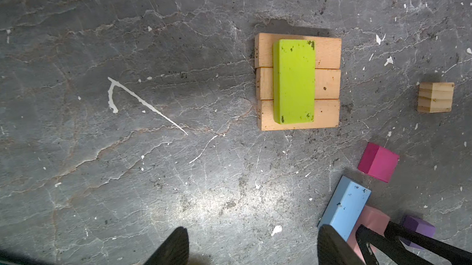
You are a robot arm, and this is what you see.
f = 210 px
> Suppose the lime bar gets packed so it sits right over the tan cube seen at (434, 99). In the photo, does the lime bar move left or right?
right
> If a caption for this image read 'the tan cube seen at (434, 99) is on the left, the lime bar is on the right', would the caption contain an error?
yes
